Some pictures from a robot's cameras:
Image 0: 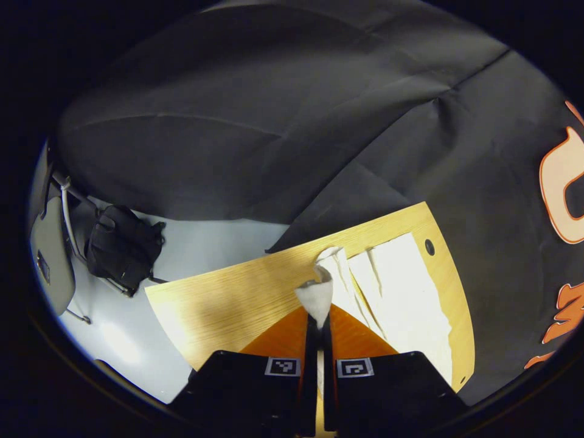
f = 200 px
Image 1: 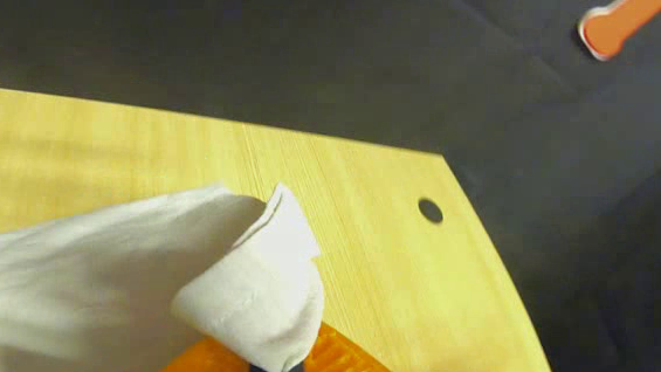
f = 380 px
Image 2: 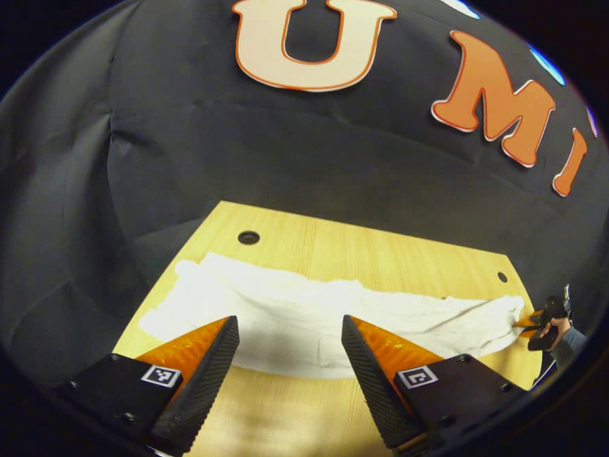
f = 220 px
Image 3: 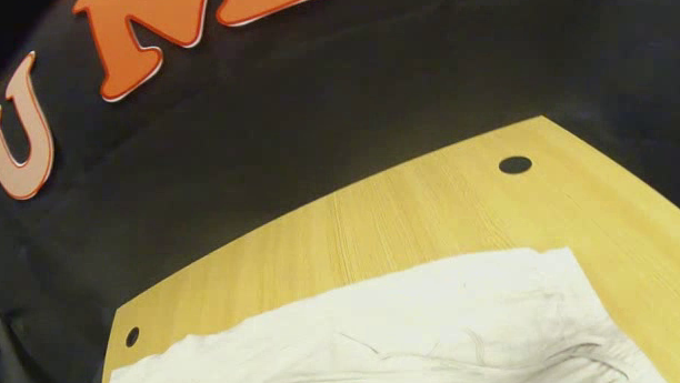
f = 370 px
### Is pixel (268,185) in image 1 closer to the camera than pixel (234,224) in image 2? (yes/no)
Yes

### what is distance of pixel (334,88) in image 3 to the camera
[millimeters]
About 496 mm

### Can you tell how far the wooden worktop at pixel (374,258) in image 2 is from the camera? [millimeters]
About 543 mm

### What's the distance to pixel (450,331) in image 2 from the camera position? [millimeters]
About 352 mm

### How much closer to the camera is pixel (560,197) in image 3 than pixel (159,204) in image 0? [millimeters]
232 mm

